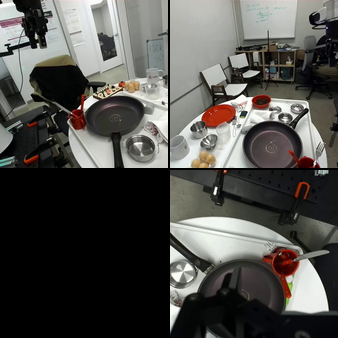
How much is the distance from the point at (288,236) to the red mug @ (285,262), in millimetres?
Around 847 millimeters
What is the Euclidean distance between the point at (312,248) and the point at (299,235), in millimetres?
Around 156 millimeters
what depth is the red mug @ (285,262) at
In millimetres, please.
Around 574 millimeters
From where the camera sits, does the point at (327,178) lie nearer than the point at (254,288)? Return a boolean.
True
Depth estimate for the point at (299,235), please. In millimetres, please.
Around 1394 millimeters
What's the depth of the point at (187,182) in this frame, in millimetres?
Around 1248 millimeters
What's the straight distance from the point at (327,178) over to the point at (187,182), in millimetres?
Around 1088 millimeters
